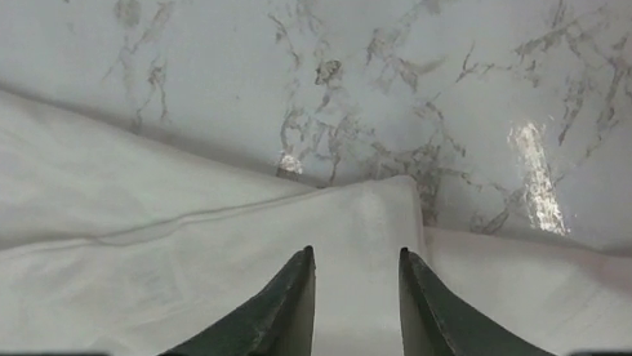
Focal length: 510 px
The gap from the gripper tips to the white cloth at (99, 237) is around 6 inches.
